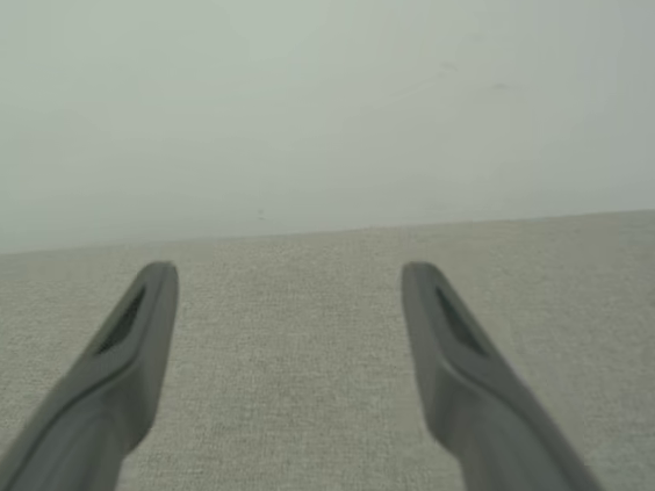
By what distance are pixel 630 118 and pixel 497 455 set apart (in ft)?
2.107

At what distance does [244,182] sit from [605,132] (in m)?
0.400

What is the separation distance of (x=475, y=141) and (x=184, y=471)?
0.481 m

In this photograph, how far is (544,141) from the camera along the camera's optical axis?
2.081 ft

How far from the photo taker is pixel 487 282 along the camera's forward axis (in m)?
0.413

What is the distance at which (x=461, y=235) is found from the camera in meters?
0.489

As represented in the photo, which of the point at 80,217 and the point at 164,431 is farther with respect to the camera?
the point at 80,217

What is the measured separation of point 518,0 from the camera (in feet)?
1.853

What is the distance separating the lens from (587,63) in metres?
0.593

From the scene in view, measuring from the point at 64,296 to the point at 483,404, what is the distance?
1.409 ft

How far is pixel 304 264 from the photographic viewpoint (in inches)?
18.10

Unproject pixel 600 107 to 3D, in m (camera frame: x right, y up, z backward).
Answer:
(0.286, 0.146, -0.615)

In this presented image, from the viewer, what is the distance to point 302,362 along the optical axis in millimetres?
349

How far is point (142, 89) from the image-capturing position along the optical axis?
2.009 feet

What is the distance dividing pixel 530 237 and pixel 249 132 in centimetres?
32.3

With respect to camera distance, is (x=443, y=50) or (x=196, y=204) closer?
(x=443, y=50)

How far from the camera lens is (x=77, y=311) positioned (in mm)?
418

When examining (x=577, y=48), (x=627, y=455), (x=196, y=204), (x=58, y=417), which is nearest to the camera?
(x=58, y=417)

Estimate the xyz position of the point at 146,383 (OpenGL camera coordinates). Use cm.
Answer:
(-2.7, -2.1, -8.4)

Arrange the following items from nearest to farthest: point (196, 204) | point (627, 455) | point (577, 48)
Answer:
point (627, 455)
point (577, 48)
point (196, 204)

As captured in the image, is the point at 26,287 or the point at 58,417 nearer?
the point at 58,417

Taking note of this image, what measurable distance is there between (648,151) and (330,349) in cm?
47.5

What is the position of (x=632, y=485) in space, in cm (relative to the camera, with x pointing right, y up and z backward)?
(14.0, -11.1, -26.9)
